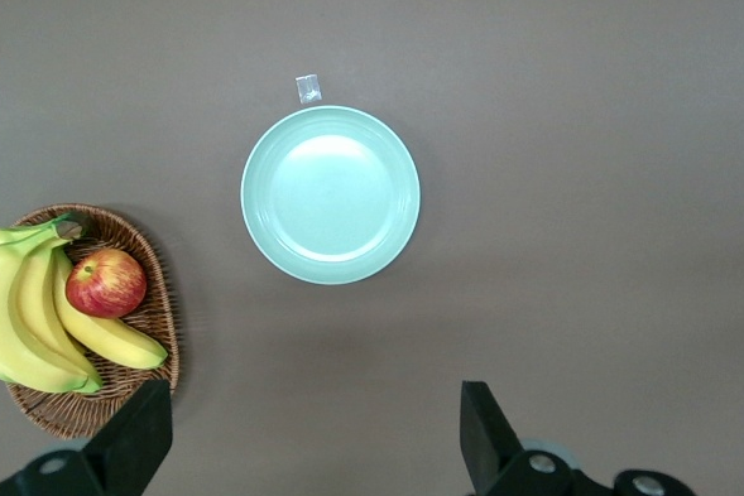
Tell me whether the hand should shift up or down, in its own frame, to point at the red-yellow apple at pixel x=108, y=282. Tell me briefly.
You'd move down.
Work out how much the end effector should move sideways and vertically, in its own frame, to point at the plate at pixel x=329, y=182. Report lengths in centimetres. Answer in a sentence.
It's 1.3 cm to the left and 5.4 cm up in the gripper's frame.
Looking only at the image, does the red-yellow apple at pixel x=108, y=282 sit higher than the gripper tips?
Yes.
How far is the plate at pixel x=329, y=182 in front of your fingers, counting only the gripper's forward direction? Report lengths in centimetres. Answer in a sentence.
Along where the gripper points, the separation between its tips and the plate at pixel x=329, y=182 is 39.9 cm.
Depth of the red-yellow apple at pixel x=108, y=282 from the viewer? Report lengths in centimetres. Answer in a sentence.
The z-distance from the camera to the red-yellow apple at pixel x=108, y=282 is 50.1 cm.
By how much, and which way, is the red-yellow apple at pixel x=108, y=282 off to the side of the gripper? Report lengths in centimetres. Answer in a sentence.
The sideways correction needed to align the end effector with the red-yellow apple at pixel x=108, y=282 is 23.8 cm to the left.
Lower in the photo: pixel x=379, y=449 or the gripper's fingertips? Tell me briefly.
Pixel x=379, y=449 is lower in the photo.
